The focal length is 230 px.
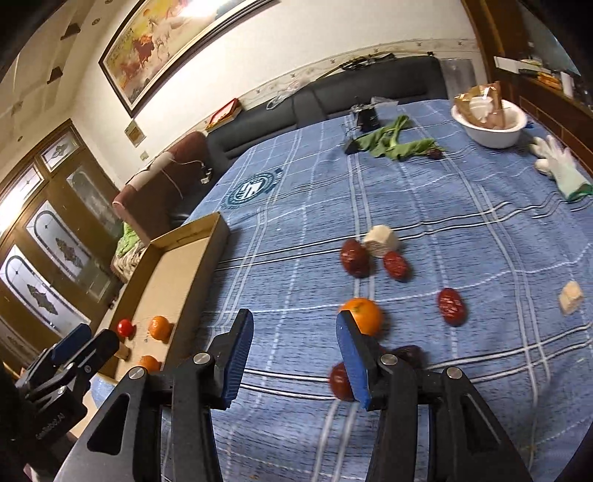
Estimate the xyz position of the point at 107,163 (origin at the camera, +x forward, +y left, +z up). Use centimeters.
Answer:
(236.3, 279.4, 138.8)

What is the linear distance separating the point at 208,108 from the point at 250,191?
65.30 inches

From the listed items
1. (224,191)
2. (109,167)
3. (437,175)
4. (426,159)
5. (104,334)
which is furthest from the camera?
(109,167)

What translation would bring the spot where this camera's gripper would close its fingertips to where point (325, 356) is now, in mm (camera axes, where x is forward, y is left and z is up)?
(46, -26, -47)

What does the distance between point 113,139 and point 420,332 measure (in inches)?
134.97

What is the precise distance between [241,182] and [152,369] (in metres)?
0.47

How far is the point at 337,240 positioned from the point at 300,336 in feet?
0.39

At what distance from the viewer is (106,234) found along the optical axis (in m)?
2.49

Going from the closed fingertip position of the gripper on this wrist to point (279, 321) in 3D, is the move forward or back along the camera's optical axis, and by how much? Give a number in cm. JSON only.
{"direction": "forward", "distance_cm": 9.1}

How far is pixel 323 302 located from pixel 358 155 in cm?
30.2

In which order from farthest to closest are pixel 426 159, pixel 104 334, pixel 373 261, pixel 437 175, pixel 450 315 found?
pixel 426 159 → pixel 437 175 → pixel 373 261 → pixel 450 315 → pixel 104 334

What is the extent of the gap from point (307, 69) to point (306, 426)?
1.71 meters

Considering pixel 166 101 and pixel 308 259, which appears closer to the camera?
pixel 308 259

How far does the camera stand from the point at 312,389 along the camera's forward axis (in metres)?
0.16

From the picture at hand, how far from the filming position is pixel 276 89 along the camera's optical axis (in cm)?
131.5

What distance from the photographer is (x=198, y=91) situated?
1.42 m

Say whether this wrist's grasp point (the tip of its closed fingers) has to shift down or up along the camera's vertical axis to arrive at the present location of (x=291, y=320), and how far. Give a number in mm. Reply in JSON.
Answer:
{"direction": "down", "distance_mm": 27}

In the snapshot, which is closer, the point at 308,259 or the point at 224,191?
the point at 308,259

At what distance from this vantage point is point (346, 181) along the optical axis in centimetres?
33.3

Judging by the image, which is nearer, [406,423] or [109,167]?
[406,423]

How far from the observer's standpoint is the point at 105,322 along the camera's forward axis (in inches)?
84.89

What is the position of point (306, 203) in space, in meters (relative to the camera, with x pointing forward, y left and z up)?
(0.339, -0.020, 0.079)

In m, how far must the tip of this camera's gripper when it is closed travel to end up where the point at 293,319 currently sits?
0.09

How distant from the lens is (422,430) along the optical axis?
92 millimetres

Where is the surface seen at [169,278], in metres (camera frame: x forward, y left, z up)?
(0.370, 0.226, -0.041)

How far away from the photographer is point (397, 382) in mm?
61

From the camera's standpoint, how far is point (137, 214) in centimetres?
127.5
